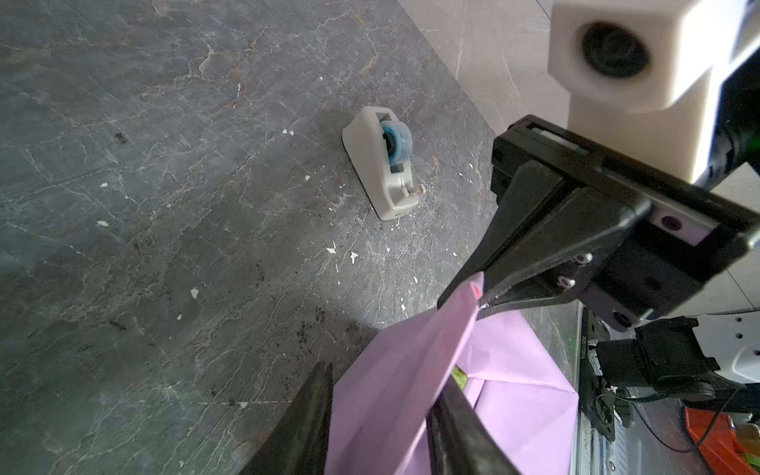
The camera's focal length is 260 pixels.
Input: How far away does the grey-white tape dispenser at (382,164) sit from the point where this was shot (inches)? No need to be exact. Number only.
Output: 11
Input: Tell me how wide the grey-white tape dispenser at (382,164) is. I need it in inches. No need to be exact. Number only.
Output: 3
